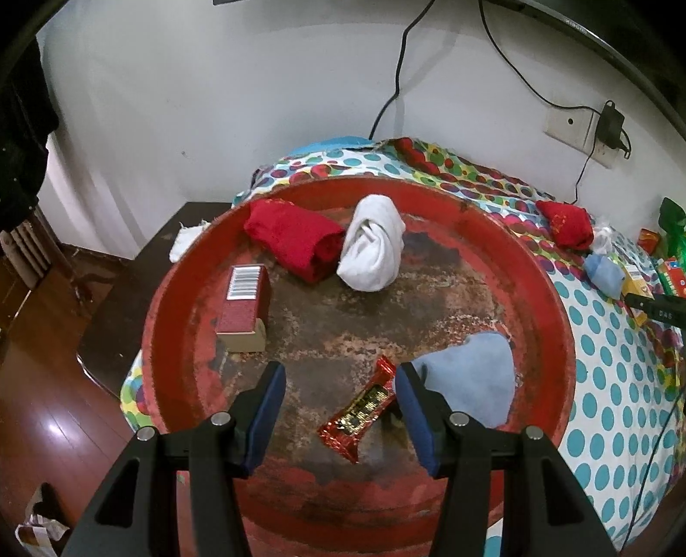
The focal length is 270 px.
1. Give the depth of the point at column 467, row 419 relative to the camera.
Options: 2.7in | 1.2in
2.7in
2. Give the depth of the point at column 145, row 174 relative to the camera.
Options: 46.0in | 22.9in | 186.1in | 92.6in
22.9in
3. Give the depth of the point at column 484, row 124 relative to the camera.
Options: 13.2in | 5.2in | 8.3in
13.2in
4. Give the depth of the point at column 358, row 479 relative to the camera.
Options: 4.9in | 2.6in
4.9in
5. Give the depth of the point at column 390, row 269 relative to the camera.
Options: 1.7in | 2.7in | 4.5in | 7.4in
7.4in
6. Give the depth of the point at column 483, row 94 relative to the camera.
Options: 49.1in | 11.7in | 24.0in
11.7in
